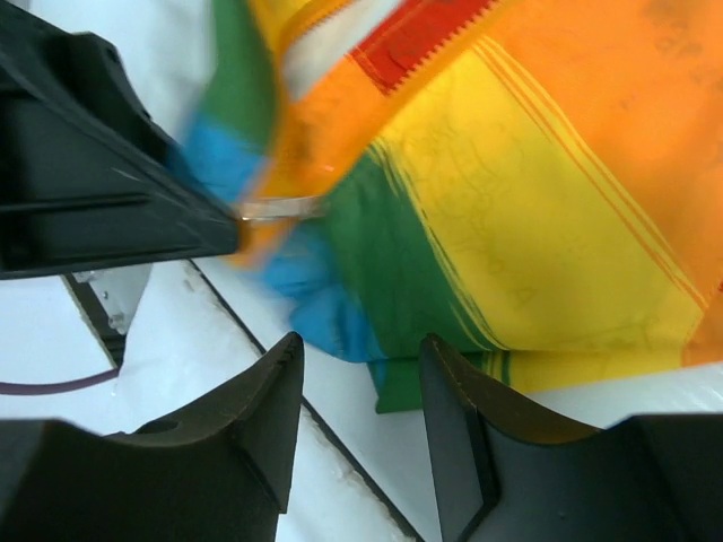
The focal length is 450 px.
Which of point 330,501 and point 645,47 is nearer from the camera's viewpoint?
point 645,47

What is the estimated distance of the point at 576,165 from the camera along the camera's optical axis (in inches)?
5.73

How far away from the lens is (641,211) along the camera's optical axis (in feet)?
0.445

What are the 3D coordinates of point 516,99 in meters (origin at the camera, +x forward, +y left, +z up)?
(0.156, -0.053, 0.061)

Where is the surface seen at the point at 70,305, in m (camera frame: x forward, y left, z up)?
(0.393, 0.265, -0.028)

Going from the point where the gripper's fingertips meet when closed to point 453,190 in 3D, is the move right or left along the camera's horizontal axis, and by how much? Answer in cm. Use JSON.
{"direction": "right", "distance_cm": 3.5}

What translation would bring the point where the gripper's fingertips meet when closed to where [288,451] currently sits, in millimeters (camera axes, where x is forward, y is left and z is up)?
(-35, 18, -22)

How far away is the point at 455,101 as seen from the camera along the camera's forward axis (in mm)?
168

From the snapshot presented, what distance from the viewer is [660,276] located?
13.3cm

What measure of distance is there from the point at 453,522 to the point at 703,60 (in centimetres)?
14.3

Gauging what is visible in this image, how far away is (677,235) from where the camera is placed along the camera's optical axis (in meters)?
0.131

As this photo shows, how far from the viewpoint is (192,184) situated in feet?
0.588

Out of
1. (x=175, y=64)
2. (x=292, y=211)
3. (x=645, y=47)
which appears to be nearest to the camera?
(x=645, y=47)

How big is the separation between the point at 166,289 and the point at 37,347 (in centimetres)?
25.4

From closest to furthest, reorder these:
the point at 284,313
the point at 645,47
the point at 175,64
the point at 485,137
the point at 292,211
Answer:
1. the point at 645,47
2. the point at 485,137
3. the point at 292,211
4. the point at 284,313
5. the point at 175,64

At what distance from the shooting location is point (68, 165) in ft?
0.538

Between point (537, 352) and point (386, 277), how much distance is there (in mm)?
65

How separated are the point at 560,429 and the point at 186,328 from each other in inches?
10.16

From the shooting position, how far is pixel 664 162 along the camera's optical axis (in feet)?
0.433

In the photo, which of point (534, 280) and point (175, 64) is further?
point (175, 64)

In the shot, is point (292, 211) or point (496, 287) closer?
point (496, 287)

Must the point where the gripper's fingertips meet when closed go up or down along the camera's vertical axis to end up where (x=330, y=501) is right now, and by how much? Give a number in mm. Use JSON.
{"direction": "down", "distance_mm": 86}

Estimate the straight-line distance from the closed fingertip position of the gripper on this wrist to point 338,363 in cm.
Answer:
6.8

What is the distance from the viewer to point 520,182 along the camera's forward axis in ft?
0.511

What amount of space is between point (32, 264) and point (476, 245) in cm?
16.5

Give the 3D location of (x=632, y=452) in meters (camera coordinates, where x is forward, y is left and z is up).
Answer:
(0.036, -0.022, -0.015)

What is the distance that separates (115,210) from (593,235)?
0.568 ft
